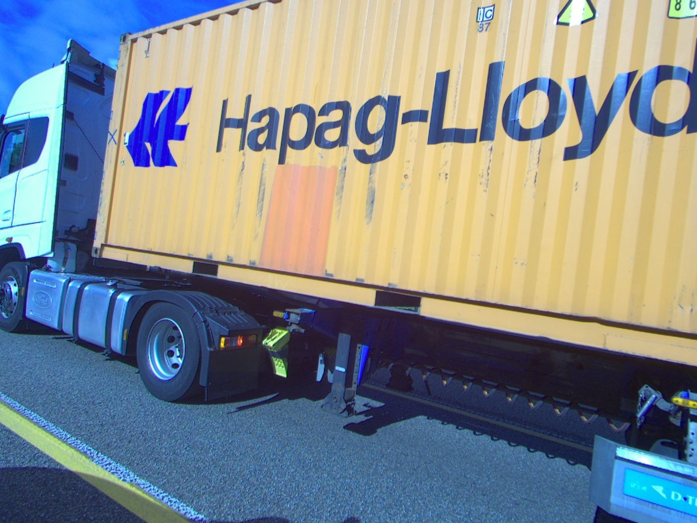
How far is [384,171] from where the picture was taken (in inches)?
124

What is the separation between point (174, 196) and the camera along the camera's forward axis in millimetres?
4501

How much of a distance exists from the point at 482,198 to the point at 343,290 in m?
1.22

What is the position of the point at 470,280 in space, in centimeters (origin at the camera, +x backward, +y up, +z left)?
(-281, -12, -80)

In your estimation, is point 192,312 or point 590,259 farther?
point 192,312

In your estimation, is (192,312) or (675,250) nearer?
(675,250)

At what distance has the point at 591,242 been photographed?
2.42m

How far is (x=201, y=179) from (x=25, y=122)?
161 inches

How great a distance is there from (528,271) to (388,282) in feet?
3.13

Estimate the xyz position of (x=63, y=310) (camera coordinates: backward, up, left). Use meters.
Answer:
(-5.32, -0.58, 3.47)

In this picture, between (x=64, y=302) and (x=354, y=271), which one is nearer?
(x=354, y=271)

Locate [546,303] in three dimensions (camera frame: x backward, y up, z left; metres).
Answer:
(-2.54, -0.24, -1.19)

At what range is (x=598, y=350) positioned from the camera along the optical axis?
2409 millimetres

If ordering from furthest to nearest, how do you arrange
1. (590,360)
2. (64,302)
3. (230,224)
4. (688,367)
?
1. (64,302)
2. (230,224)
3. (590,360)
4. (688,367)

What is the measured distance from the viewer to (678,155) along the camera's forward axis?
227 centimetres

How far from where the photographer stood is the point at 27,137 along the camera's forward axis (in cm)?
648

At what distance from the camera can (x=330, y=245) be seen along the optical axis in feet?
11.2

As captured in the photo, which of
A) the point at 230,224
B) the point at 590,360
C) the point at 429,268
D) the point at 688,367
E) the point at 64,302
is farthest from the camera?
the point at 64,302

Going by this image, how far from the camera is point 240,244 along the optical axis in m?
3.88

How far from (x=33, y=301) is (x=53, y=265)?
19.7 inches

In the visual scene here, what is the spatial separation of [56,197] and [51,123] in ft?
3.30

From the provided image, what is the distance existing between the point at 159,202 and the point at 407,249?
297 centimetres

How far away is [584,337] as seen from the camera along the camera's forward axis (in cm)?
242
